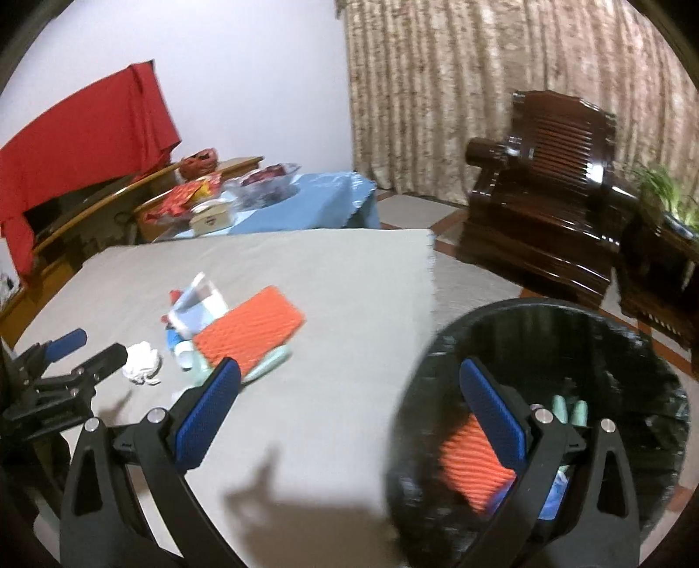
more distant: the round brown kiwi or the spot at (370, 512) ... no round brown kiwi visible
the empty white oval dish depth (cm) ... not in the image
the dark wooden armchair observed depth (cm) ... 97.0
